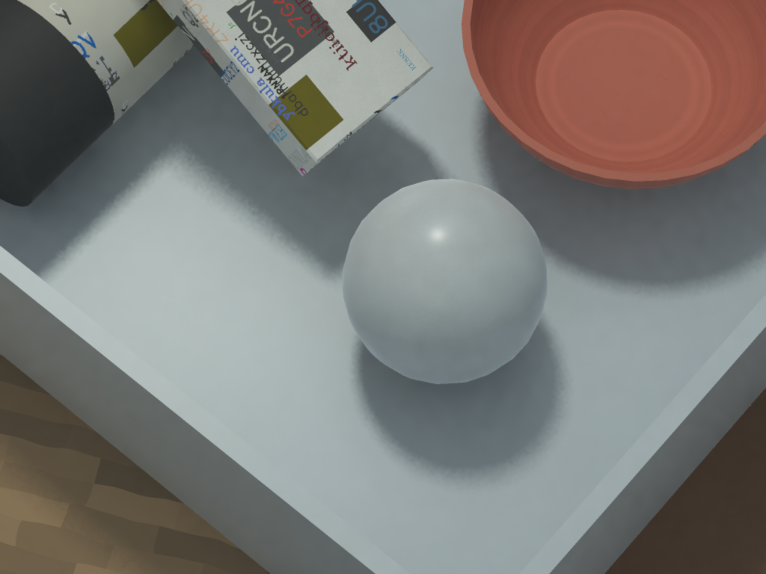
The ball at (444, 281) is at a depth of 883 mm.
Taking depth into account, the spot at (430, 499) and the ball at (444, 281) are 79 mm apart.
The actual distance between the spot at (663, 502) and the spot at (316, 385) is close to 121 mm.
The spot at (727, 280) sits 956 mm from the camera.
The spot at (663, 502) lies at roughly 919 mm from the camera.
Relative to the camera, the spot at (188, 528) sits at a depth of 916 mm.
